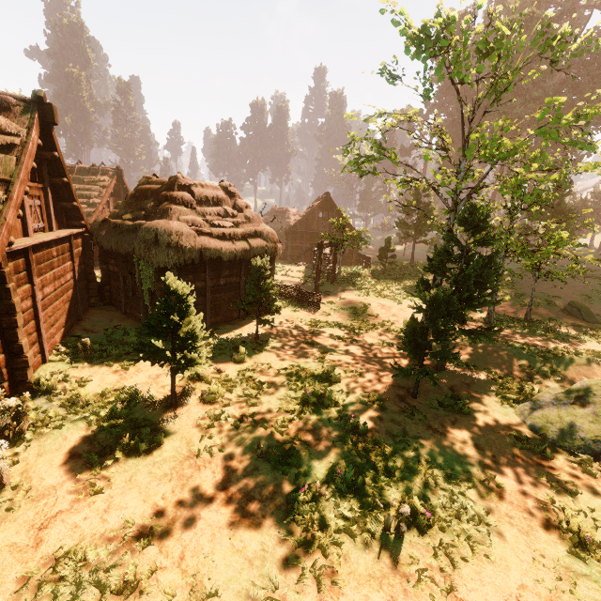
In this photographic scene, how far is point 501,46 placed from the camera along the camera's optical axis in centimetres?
1066

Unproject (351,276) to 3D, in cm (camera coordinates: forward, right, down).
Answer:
(2609, 444, -208)

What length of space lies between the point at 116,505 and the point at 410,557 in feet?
17.3

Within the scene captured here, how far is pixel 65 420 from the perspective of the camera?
747 centimetres

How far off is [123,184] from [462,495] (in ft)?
106

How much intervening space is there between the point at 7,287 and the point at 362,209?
225 ft

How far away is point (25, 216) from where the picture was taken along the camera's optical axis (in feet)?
29.9

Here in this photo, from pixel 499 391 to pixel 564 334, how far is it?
916 cm

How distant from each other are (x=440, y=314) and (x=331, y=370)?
13.4 ft

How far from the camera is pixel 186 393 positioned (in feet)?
29.1

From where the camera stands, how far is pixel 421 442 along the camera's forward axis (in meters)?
7.73

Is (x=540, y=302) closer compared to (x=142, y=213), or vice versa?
(x=142, y=213)

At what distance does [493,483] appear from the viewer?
262 inches

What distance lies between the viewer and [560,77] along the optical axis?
47500 mm

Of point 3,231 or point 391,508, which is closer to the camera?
point 391,508

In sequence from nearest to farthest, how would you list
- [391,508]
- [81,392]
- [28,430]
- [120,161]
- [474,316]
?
1. [391,508]
2. [28,430]
3. [81,392]
4. [474,316]
5. [120,161]

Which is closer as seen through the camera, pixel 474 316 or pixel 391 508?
pixel 391 508

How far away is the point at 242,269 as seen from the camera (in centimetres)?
1476

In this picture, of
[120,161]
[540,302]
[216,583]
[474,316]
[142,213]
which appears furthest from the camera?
[120,161]

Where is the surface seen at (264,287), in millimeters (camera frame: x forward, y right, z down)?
(12109, -1457, -511)

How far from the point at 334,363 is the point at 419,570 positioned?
719 cm

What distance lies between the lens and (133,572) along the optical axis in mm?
4535

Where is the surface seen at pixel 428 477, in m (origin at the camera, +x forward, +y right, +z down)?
(6.58, 2.81, 3.87)
